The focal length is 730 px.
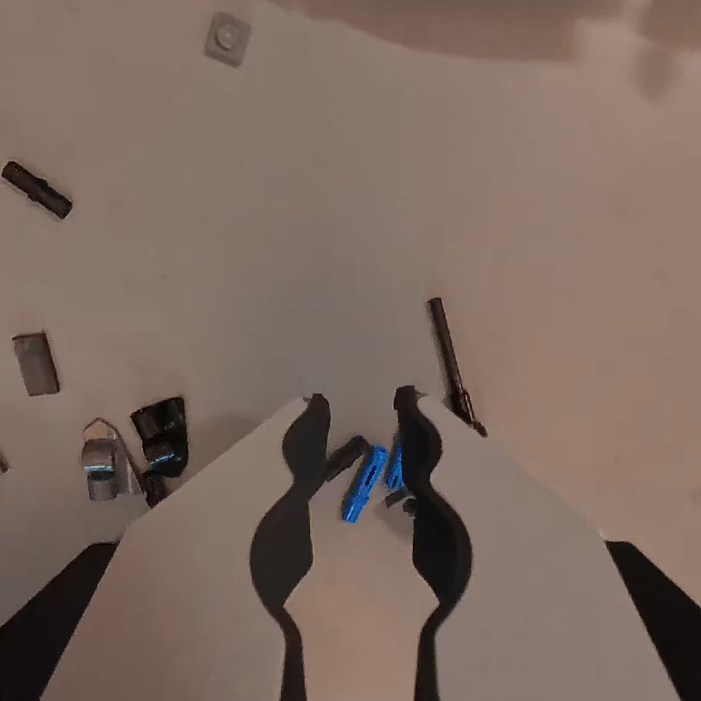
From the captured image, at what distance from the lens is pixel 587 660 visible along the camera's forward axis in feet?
0.24

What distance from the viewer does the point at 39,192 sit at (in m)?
0.19

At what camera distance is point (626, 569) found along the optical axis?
86mm

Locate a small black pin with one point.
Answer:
(344,456)

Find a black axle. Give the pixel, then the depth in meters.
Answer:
[447, 353], 0.199 meters

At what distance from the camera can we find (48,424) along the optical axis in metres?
0.20
